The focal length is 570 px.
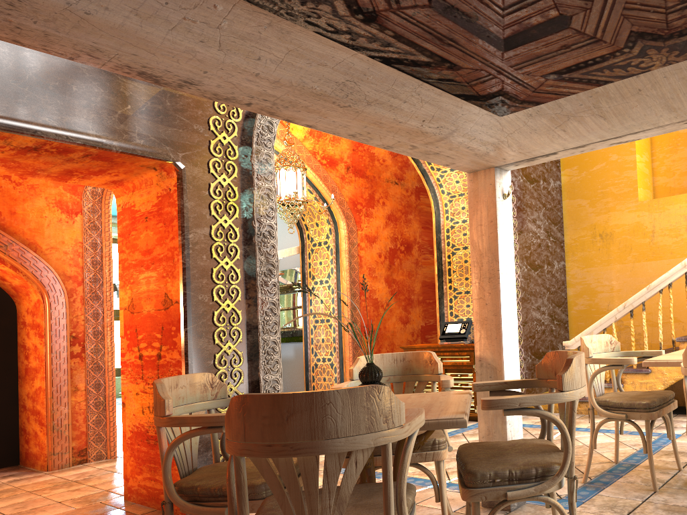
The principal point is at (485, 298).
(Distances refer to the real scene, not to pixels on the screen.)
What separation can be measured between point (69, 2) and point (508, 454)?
8.44ft

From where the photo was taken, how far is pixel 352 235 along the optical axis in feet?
32.8

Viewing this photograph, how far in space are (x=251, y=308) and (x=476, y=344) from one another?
2.02m

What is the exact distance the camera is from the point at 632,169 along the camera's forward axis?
29.4 feet

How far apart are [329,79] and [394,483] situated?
6.04 feet

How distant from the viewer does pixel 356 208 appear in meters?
10.1

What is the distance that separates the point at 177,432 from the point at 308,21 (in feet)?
7.14

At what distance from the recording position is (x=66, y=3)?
182 centimetres

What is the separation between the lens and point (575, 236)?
9513mm

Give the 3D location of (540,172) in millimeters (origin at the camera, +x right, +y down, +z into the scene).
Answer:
(906, -2012, 9088)

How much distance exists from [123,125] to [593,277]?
6906mm

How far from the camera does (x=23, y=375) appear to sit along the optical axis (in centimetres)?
664

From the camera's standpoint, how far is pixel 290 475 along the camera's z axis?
1957 millimetres

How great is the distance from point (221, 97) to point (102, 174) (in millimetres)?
2693

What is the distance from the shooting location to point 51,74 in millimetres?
3750

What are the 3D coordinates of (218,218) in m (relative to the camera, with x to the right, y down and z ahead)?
(-2.14, -0.64, 4.62)

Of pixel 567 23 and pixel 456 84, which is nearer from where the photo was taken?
pixel 567 23

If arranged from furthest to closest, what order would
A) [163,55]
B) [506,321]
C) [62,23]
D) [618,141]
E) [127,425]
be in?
[127,425]
[506,321]
[618,141]
[163,55]
[62,23]

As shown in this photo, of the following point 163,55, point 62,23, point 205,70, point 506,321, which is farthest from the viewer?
point 506,321

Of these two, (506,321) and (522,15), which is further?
(506,321)

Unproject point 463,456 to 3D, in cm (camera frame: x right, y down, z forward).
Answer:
(-8, 82, 295)

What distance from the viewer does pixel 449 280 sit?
8.45m

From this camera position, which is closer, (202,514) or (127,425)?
(202,514)
